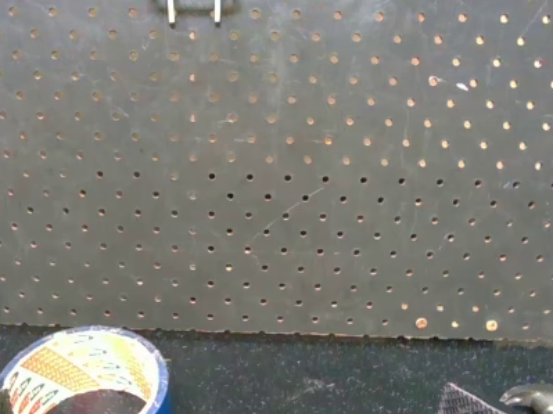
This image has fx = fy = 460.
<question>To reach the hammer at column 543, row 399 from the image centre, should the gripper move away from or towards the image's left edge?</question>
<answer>away from</answer>
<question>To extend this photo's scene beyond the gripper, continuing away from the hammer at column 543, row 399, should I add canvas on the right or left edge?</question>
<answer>left</answer>
